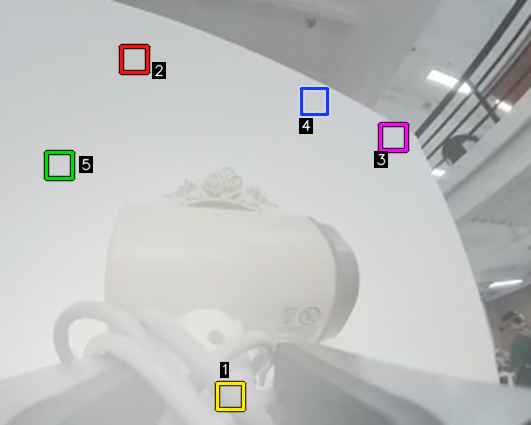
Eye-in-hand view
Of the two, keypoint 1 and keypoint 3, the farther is keypoint 3.
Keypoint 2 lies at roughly 99cm from the camera.
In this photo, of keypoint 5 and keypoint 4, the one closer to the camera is keypoint 5.
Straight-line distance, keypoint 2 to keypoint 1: 122cm.
